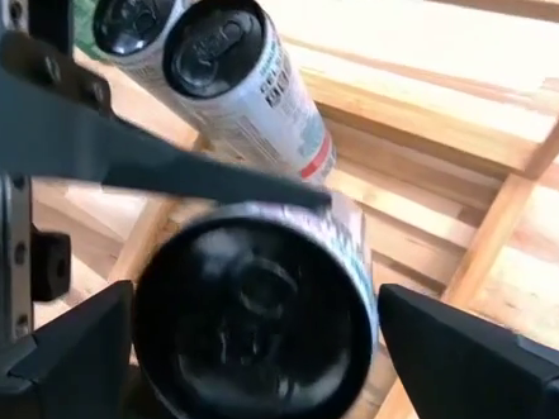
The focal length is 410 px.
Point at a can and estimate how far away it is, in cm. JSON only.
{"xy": [233, 77], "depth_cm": 17.8}
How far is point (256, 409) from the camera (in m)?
0.098
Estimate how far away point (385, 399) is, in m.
0.257
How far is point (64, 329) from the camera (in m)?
0.075
